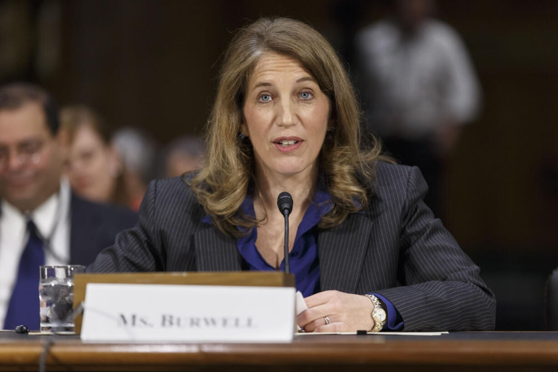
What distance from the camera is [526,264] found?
397 inches

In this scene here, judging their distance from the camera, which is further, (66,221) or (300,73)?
(66,221)

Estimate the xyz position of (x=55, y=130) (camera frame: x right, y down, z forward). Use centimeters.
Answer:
(-111, -28, 745)

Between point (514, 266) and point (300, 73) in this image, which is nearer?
point (300, 73)

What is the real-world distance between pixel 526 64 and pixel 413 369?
9.45 meters

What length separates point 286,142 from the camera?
451 centimetres

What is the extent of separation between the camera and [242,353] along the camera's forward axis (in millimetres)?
2326

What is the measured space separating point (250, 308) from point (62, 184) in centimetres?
484

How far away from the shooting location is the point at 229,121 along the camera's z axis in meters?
4.88

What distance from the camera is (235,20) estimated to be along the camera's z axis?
12.3 m

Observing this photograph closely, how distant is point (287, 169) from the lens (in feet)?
14.7

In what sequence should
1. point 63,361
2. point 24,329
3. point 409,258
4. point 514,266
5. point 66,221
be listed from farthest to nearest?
1. point 514,266
2. point 66,221
3. point 409,258
4. point 24,329
5. point 63,361

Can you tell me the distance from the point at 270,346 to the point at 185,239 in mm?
2173

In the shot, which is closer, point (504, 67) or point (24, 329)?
point (24, 329)

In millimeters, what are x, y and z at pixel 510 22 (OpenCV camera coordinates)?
(1785, -1261, 11547)

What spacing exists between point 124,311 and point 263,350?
0.46 metres

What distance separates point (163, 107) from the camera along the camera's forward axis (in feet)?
40.8

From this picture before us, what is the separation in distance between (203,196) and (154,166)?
6.96 meters

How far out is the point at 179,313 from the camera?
2.66m

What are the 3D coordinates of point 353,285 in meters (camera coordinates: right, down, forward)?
(0.21, 0.28, 4.30)

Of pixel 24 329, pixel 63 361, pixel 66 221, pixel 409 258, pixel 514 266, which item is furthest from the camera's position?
pixel 514 266

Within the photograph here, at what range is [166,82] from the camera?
12445 millimetres

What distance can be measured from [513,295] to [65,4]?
4.78 m
